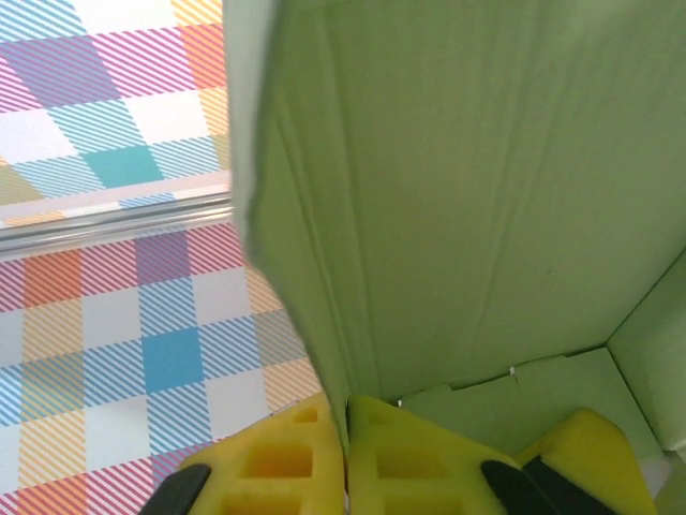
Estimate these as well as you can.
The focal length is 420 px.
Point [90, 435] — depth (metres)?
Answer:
0.605 m
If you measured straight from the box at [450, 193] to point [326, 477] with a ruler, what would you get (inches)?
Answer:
2.3 in
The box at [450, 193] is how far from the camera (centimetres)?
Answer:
8.7 cm
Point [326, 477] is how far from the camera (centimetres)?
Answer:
6.0 cm
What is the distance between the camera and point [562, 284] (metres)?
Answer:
0.121 m
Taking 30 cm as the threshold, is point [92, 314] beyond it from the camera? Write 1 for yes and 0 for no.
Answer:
1
